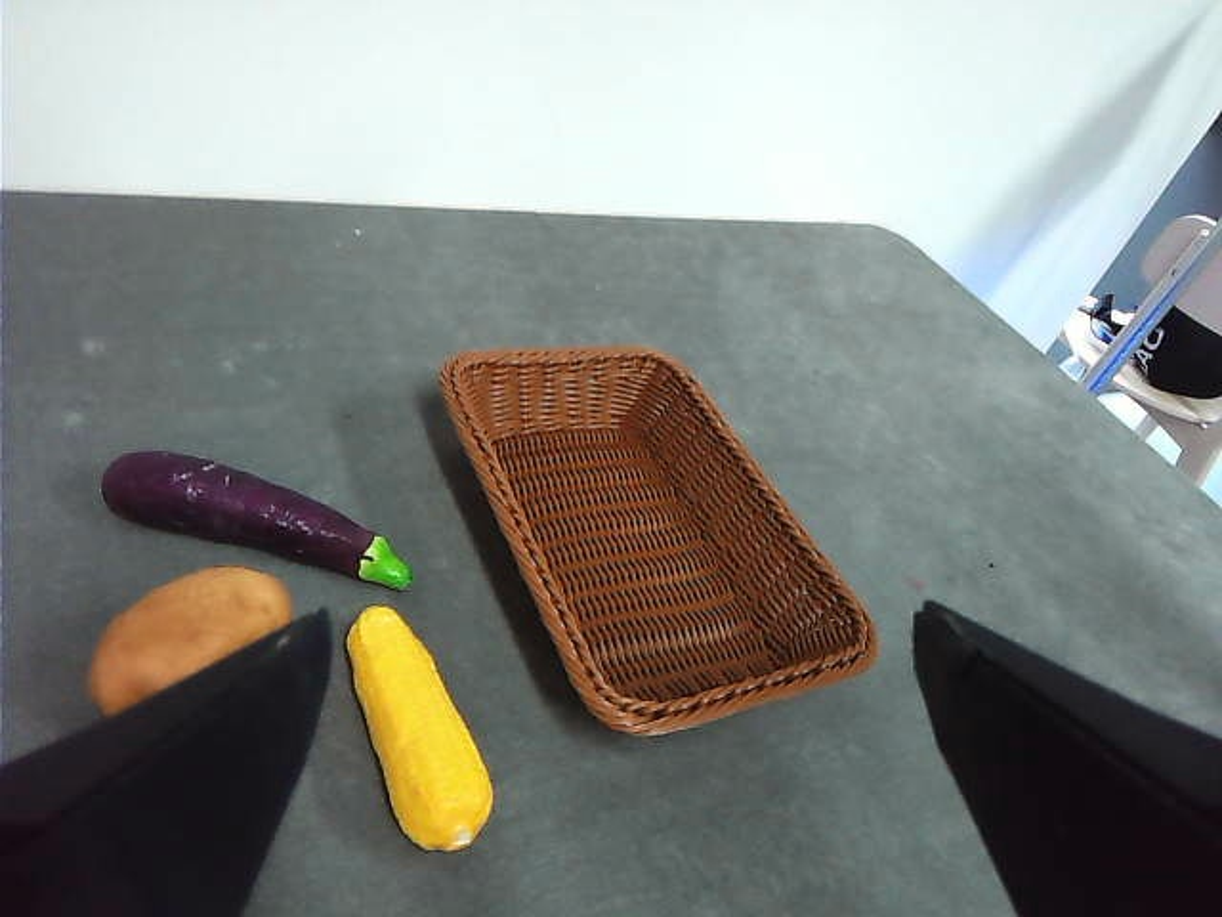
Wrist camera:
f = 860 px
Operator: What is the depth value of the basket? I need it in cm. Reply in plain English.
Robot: The range from the camera to the basket is 60.4 cm.
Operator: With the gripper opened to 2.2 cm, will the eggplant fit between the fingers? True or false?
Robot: false
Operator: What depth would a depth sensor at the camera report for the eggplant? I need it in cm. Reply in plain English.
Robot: From the viewpoint of this photo, the eggplant is 47.2 cm away.
